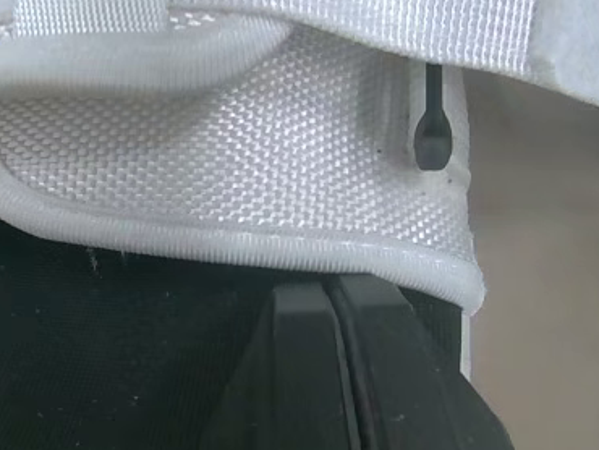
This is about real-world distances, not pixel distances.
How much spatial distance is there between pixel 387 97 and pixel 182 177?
0.036 metres

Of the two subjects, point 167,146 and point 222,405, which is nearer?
point 222,405

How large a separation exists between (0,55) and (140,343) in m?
0.048

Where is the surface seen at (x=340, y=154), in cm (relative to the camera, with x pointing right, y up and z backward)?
(0.6, 1.1, -10.1)

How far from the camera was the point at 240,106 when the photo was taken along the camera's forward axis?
99 mm

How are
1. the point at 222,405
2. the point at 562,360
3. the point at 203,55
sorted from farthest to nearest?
the point at 562,360 > the point at 203,55 > the point at 222,405

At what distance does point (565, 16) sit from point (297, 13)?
0.134ft

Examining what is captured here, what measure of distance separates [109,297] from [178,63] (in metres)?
0.039

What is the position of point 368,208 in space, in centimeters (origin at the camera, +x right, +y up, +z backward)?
(1.1, 0.3, -10.0)

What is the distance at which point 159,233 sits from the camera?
92 mm

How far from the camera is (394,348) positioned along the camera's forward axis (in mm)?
67

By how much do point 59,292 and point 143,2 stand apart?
48 millimetres

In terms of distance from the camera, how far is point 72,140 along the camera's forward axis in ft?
0.325

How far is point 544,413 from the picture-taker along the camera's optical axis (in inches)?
4.37

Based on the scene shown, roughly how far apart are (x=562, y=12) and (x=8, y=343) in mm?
100

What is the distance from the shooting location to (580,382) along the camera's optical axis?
0.115 metres

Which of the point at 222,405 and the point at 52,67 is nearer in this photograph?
the point at 222,405

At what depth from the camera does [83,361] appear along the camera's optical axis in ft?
0.321

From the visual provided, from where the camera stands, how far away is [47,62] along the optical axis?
0.303 feet

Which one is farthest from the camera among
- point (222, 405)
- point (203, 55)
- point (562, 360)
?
point (562, 360)

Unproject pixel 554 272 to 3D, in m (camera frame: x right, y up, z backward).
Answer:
(0.052, -0.010, -0.131)

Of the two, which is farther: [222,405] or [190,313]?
[190,313]

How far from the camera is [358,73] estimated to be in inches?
4.14
